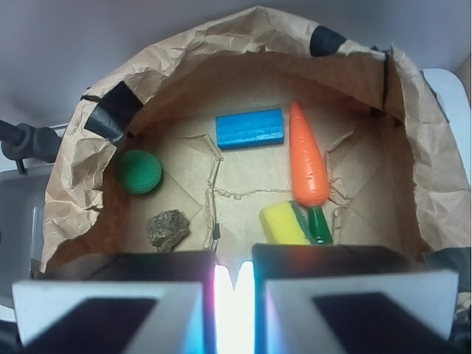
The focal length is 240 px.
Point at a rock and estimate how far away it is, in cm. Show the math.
Position in the image: (166, 228)
Endpoints: (151, 242), (181, 214)
Span in the image = √((181 − 151)² + (242 − 214)²) = 41 px
Physical span ≈ 3.7 cm
Depth = focal length × physical span / span in the image = 240 × 3.7 / 41 = 21.7 cm
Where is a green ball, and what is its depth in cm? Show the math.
Position in the image: (140, 169)
Endpoints: (118, 172), (161, 172)
Span in the image = 161 − 118 = 43 px
Physical span ≈ 4.1 cm
Depth = focal length × physical span / span in the image = 240 × 4.1 / 43 = 22.9 cm
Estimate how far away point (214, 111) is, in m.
0.242
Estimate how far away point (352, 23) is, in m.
0.177
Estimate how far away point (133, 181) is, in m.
0.230
